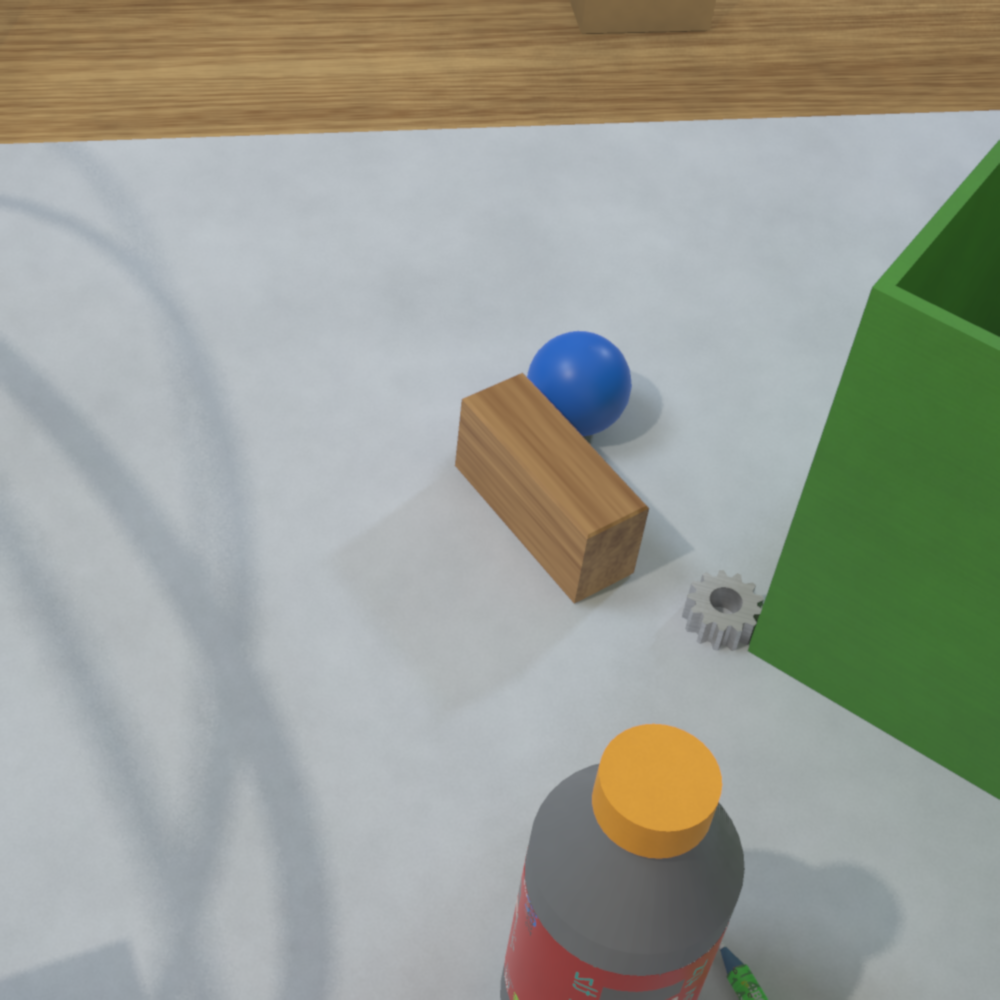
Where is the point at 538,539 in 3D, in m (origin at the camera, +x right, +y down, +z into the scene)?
(0.014, 0.014, 0.595)

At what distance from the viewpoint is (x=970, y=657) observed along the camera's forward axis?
52.3 centimetres

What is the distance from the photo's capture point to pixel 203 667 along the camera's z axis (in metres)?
0.562

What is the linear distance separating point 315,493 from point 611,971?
246 millimetres

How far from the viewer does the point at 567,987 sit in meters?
0.440

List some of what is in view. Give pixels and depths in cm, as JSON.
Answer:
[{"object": "ball", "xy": [583, 379], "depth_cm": 61.7}, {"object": "gear", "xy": [717, 621], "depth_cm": 57.9}]

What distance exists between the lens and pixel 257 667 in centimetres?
56.4

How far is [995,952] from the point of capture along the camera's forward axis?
0.519m

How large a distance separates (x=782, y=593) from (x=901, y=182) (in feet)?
0.949

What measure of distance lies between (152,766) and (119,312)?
8.31 inches

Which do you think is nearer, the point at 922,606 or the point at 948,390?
the point at 948,390

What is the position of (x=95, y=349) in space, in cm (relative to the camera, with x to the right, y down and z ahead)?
(-15.7, -5.8, 65.4)

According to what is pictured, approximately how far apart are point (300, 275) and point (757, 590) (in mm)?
232

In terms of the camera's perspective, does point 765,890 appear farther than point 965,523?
Yes

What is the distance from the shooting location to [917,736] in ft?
1.839

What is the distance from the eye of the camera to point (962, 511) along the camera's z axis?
488 mm

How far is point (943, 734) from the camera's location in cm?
55.2

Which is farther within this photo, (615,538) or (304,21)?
(304,21)
